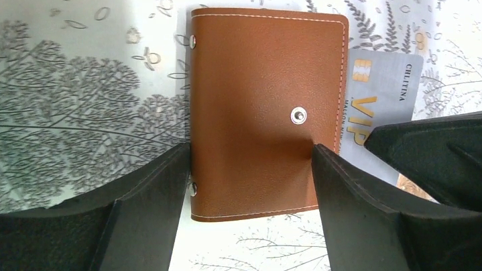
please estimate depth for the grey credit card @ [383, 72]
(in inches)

Maybe 6 inches.

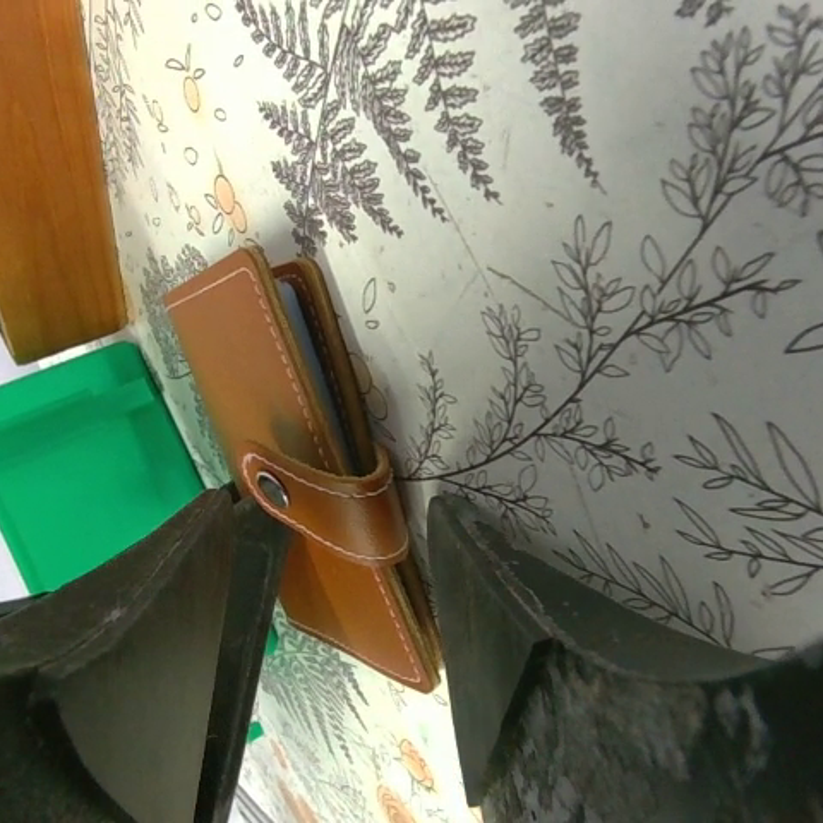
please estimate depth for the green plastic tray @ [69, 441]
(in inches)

Maybe 12 inches.

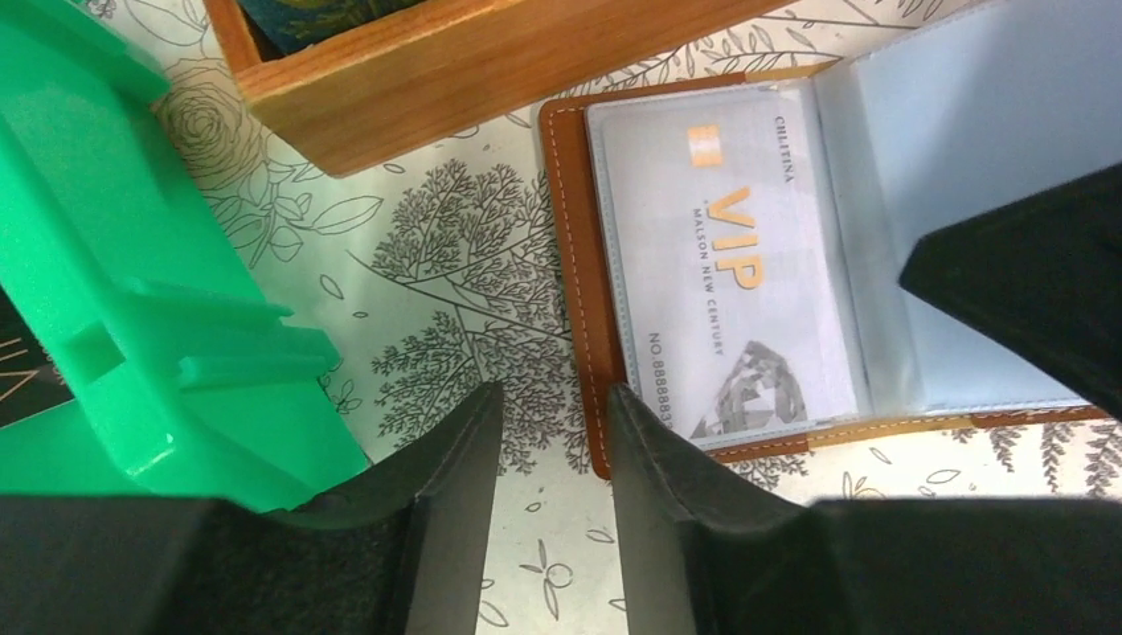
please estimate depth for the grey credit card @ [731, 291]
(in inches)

Maybe 6 inches.

